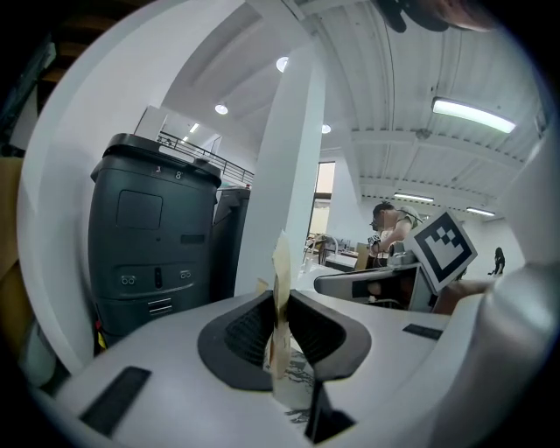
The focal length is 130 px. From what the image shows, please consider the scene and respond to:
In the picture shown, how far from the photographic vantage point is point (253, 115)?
4.175m

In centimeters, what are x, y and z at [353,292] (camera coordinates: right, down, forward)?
(8.4, 7.6, 12.8)

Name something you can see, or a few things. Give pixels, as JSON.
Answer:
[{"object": "pale flat handle", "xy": [281, 262]}]

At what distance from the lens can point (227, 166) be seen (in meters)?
5.401

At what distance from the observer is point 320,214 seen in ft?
18.898

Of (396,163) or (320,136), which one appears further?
(396,163)

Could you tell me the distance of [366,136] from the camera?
1.646m

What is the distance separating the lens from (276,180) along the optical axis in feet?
1.726

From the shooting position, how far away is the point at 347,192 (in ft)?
16.401

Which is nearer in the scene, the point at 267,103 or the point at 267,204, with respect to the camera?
the point at 267,204

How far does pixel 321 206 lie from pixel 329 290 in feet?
19.623

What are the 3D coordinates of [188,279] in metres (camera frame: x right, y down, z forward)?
(-0.400, 0.240, 0.493)

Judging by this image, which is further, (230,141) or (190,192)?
(230,141)

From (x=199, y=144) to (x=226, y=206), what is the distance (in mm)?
5639

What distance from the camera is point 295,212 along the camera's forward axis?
510mm

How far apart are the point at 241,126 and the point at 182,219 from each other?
627.5 cm

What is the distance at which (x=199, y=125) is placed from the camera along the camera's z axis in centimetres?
410.8

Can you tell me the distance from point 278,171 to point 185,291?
2.181 feet
